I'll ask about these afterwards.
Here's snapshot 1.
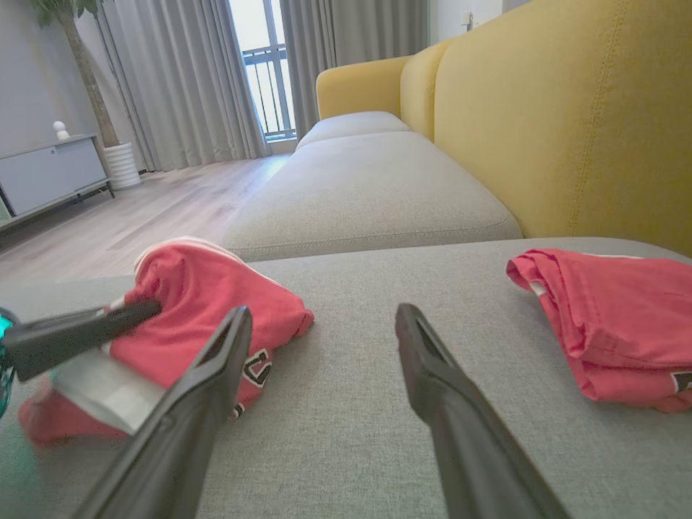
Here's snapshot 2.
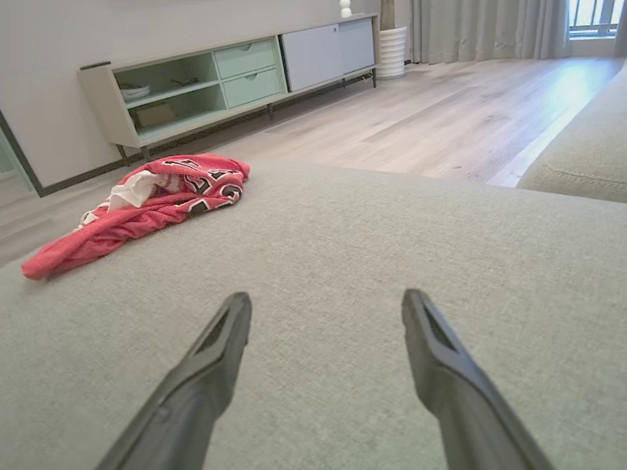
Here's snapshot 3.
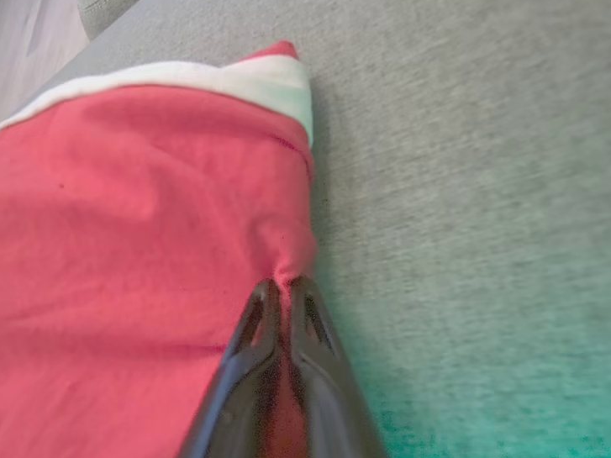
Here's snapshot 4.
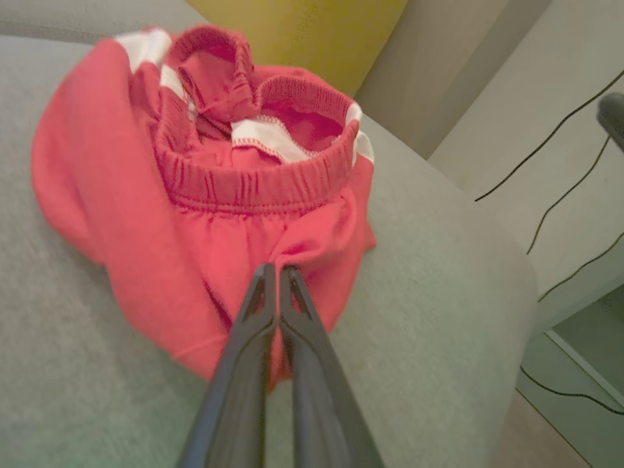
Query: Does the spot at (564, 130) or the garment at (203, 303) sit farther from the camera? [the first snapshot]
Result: the spot at (564, 130)
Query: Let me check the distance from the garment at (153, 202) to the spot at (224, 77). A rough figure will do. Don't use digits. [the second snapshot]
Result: one hundred ninety-two centimetres
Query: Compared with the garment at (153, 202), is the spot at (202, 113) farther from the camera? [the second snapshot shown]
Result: yes
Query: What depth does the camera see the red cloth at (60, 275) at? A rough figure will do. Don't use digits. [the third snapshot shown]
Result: eleven centimetres
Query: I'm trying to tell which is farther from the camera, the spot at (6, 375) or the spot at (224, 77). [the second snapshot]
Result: the spot at (224, 77)
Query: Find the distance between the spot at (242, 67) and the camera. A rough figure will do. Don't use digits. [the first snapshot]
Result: three hundred thirty-nine centimetres
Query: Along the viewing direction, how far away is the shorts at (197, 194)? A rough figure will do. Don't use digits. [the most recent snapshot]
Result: twelve centimetres
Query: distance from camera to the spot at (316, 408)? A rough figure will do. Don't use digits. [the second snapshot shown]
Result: eighteen centimetres
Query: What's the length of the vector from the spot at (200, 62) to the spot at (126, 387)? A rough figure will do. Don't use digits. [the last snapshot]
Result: seventeen centimetres
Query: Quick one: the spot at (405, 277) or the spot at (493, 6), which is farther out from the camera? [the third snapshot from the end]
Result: the spot at (493, 6)
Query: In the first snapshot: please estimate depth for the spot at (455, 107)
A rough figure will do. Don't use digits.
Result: one hundred seventeen centimetres
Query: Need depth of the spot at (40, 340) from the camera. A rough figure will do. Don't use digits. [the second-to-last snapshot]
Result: eleven centimetres
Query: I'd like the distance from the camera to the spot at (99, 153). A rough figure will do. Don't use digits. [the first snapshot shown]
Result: two hundred sixty-seven centimetres
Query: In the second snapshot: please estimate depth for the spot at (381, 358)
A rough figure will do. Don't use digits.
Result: nineteen centimetres
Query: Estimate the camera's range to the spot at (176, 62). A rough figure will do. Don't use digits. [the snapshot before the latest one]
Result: twelve centimetres
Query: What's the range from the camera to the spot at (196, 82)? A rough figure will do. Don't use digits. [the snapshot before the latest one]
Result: eleven centimetres
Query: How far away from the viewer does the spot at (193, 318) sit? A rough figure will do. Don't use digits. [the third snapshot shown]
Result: ten centimetres
